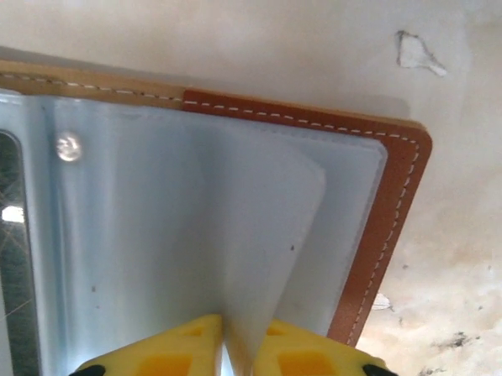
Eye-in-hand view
Query: Does the direction the gripper faces take it within 1 cm of the pale grey-blue sleeve seen at (x=259, y=243)? Return a boolean.
Result: false
